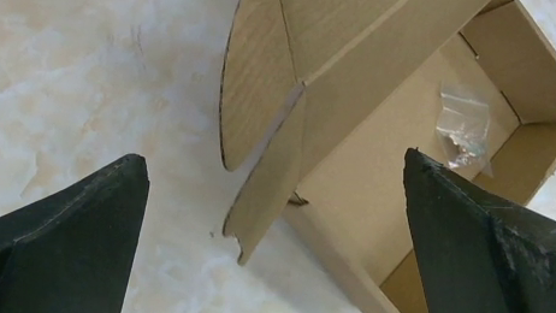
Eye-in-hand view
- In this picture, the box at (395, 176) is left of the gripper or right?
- Easy: right.
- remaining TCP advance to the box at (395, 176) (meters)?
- Roughly 0.078 meters ahead of the tips.
